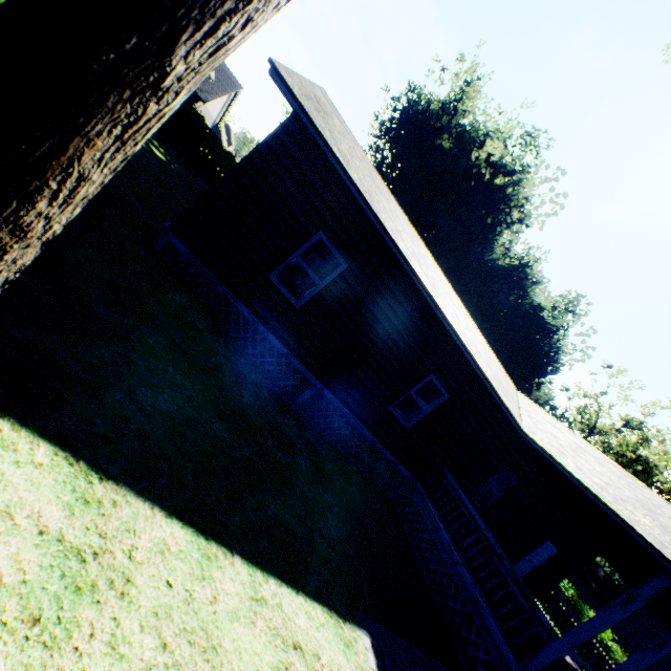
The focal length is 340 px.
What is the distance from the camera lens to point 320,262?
1780 centimetres

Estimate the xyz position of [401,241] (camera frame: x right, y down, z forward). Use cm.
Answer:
(145, -208, 743)

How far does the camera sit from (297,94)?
18.3ft

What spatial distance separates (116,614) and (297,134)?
7.60 metres

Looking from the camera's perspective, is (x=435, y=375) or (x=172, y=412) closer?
(x=172, y=412)

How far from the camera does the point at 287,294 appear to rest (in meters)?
7.98

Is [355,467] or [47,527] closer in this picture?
[47,527]

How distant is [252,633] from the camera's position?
3.55 meters

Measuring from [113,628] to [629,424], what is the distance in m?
53.4

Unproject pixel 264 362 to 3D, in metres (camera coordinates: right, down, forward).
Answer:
(-1.96, 0.74, 9.31)

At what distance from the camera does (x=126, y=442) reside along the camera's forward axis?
388 centimetres

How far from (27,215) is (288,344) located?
21.4ft

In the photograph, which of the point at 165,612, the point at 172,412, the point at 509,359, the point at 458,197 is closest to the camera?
the point at 165,612

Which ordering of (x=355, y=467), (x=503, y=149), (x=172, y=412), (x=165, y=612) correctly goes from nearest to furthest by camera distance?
(x=165, y=612) → (x=172, y=412) → (x=355, y=467) → (x=503, y=149)

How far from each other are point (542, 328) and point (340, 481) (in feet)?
135

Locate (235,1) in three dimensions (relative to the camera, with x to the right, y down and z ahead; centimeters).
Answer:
(-55, -184, 184)

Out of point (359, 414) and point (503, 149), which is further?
point (503, 149)

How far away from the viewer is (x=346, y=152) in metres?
7.34

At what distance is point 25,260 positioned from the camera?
2271 mm

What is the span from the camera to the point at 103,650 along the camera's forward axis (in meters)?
2.46

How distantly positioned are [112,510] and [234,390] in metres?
3.78

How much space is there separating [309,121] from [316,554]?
23.6 feet

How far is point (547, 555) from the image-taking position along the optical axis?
545 inches
